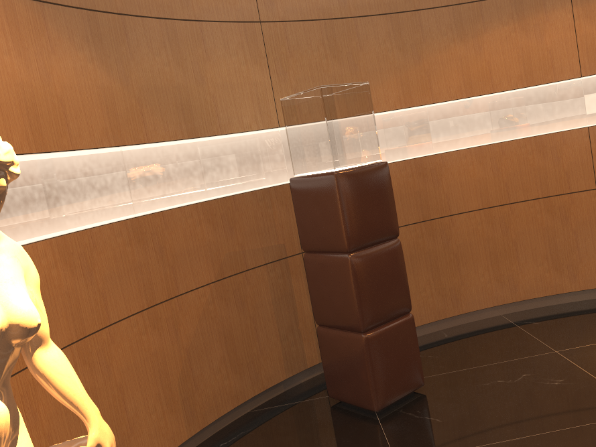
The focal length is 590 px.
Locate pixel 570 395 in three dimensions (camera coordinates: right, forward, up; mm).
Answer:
(1567, 3414, -989)

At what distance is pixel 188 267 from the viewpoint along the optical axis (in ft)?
12.0

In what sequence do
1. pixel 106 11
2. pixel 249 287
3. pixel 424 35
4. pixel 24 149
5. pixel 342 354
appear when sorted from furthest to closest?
pixel 424 35 > pixel 249 287 > pixel 342 354 > pixel 106 11 > pixel 24 149

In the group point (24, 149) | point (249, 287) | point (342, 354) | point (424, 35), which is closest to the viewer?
point (24, 149)

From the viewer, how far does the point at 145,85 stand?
3485mm

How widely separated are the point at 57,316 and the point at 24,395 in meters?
0.39

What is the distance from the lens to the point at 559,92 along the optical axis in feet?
15.7

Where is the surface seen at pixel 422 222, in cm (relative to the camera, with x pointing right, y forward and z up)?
(101, 480, 1)

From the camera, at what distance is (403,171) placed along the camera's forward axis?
4.72 metres

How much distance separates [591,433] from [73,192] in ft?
9.40

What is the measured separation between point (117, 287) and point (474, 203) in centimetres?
300

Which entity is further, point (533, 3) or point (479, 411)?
point (533, 3)

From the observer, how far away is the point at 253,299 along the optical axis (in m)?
4.04

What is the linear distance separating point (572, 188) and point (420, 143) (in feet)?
4.38

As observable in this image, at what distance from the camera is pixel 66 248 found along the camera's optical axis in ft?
9.53

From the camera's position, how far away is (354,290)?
11.5ft

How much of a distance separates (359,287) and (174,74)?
1726mm

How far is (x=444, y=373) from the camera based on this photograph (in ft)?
13.3

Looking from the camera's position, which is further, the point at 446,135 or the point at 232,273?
the point at 446,135

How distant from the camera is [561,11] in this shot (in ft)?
15.5

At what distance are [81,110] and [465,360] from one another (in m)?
3.00

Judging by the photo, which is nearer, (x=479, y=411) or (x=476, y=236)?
(x=479, y=411)

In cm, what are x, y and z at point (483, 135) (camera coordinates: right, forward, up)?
(152, 484, 72)
